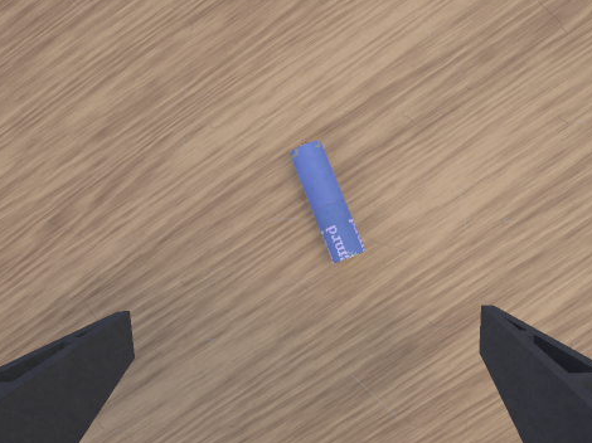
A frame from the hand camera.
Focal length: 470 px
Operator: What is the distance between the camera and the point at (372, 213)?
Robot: 20.0 cm
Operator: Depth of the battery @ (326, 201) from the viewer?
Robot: 19.0 cm
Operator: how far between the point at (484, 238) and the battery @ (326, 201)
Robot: 6.7 cm
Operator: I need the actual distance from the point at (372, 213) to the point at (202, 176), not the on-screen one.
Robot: 7.8 cm
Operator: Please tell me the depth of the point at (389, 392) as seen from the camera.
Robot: 19.5 cm
